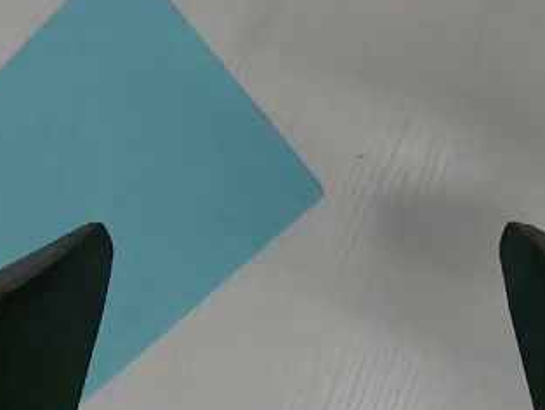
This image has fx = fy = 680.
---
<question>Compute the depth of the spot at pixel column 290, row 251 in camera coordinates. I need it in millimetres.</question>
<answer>Approximately 384 mm.</answer>
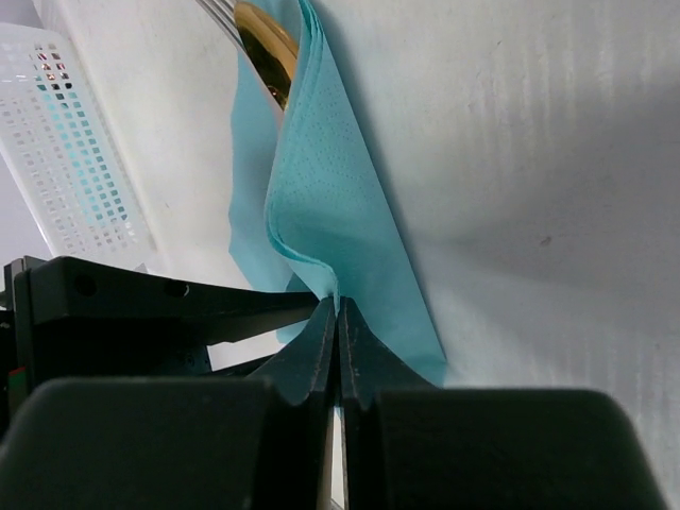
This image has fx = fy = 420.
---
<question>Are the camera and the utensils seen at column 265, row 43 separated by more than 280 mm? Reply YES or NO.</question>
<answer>NO.</answer>
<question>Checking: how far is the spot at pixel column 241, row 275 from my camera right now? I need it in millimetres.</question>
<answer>Approximately 334 mm.</answer>
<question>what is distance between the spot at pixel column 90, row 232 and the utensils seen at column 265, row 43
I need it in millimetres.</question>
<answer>Approximately 440 mm.</answer>
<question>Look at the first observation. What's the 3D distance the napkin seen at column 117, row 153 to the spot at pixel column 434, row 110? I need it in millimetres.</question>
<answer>Approximately 191 mm.</answer>
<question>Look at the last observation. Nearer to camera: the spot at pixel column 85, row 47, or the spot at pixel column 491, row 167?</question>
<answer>The spot at pixel column 491, row 167.</answer>
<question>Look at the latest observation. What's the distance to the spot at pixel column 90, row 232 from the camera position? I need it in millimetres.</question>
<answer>Approximately 494 mm.</answer>
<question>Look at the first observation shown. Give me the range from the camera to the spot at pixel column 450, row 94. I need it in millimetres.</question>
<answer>Approximately 357 mm.</answer>
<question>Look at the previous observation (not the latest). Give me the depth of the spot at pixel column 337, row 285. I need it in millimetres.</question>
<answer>Approximately 376 mm.</answer>
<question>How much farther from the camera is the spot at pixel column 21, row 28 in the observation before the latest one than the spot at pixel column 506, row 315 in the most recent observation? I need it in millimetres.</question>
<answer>300 mm.</answer>
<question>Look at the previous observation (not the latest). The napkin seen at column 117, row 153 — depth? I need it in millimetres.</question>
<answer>Approximately 415 mm.</answer>
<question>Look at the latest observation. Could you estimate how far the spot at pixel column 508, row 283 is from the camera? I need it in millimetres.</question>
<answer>Approximately 128 mm.</answer>
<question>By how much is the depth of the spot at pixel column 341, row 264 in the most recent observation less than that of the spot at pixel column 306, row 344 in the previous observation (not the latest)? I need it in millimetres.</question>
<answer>220 mm.</answer>
